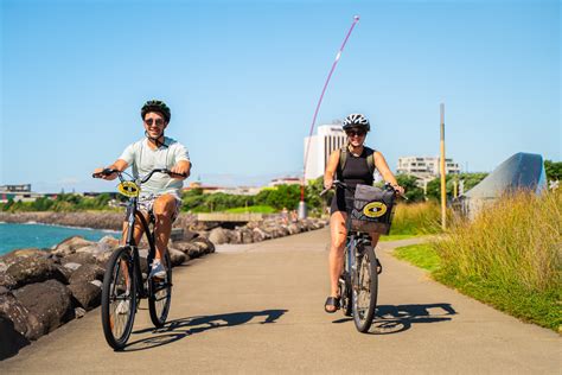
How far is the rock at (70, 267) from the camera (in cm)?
970.3
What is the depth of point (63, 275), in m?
8.578
